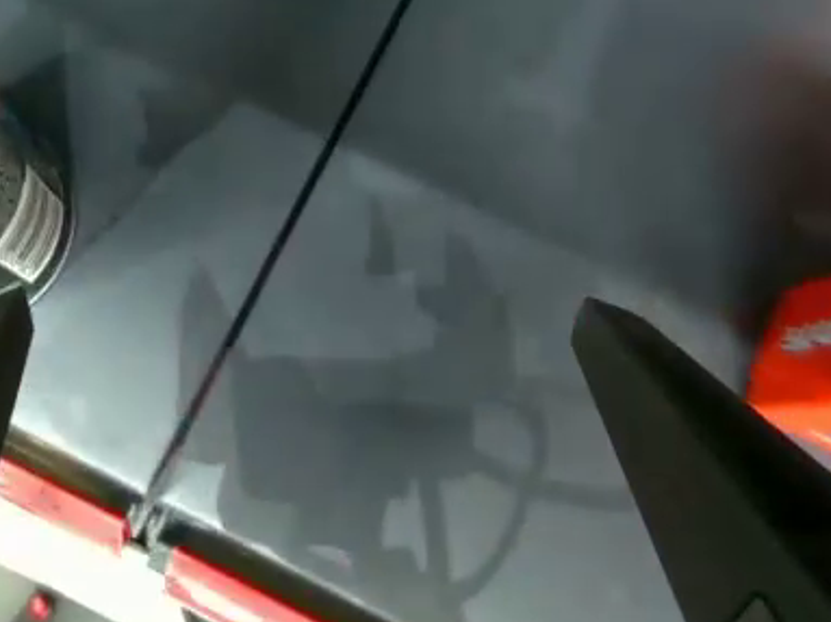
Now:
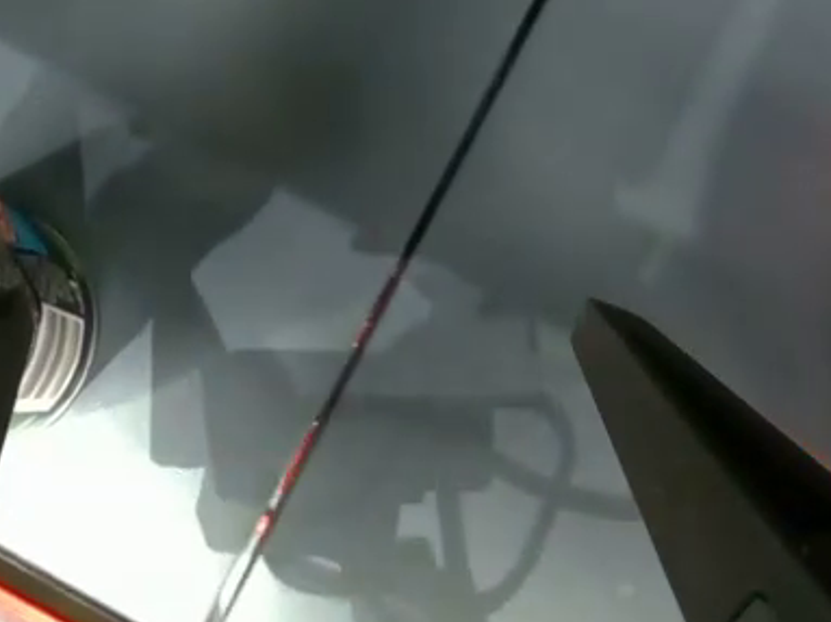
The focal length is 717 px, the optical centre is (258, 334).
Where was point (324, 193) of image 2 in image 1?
[258, 95]
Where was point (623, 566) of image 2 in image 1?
[533, 411]
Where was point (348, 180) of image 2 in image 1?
[279, 83]
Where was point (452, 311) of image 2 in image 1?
[375, 193]
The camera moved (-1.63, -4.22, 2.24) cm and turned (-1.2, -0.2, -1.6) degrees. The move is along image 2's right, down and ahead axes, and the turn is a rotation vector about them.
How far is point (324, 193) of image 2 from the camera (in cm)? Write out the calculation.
Same point in image 1: (258, 95)
Lens distortion: small
Without the rotation = (258, 95) rotated by (1.2, 0.2, 1.6) degrees = (267, 78)
Parallax in y = 78 - 193 = -115 px
Pixels from centre = 78 - 334 = -256 px
Depth = (focal length * move down - pixels from centre * move ahead) / parallax = (717 * (-4.22) - (-256) * 2.24) / (-115) = (-3025.74 - (-573.44)) / (-115) = -2452.3 / (-115) = 21.3 cm
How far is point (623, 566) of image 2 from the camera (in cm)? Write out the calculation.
Same point in image 1: (533, 411)
Lens distortion: small
Without the rotation = (533, 411) rotated by (1.2, 0.2, 1.6) degrees = (533, 404)
Parallax in y = 404 - 566 = -162 px
Pixels from centre = 404 - 334 = 70 px
Depth = (focal length * move down - pixels from centre * move ahead) / parallax = (717 * (-4.22) - 70 * 2.24) / (-162) = (-3025.74 - 156.8) / (-162) = -3182.54 / (-162) = 19.6 cm
